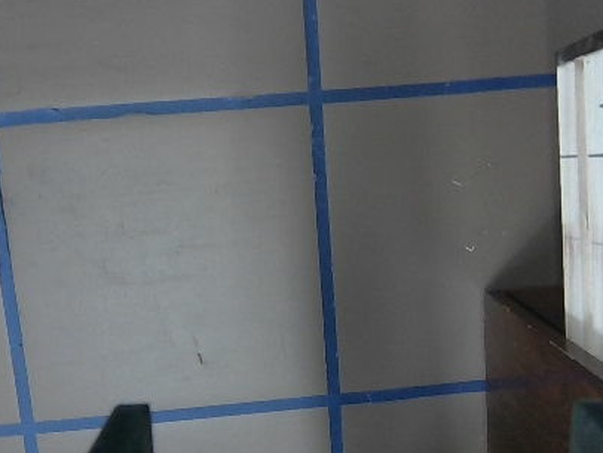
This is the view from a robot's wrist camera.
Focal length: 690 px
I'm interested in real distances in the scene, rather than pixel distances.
distance the spot at (391, 403) and the spot at (428, 94)
Answer: About 24.9 cm.
distance the spot at (597, 92) and the spot at (348, 57)
Answer: About 19.3 cm.
distance the spot at (216, 199) and the spot at (539, 336)
Answer: About 25.3 cm.
Answer this for the image: the spot at (428, 94) closer to the camera than the spot at (539, 336)?
Answer: No.
Which of the spot at (597, 92) or the spot at (391, 403) is the shorter distance from the camera?
Answer: The spot at (597, 92).
